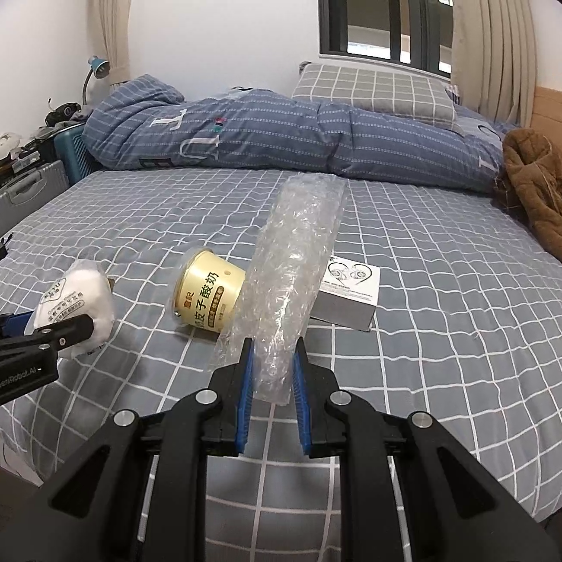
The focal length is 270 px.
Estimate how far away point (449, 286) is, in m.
0.323
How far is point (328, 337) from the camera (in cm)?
26.7
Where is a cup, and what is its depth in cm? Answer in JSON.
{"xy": [207, 283], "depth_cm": 23.6}
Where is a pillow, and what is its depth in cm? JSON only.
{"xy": [402, 94], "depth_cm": 68.7}
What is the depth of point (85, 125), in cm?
75.0
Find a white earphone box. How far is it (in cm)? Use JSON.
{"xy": [349, 289], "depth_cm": 26.3}
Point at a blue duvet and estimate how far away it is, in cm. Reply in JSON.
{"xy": [145, 126], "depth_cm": 78.4}
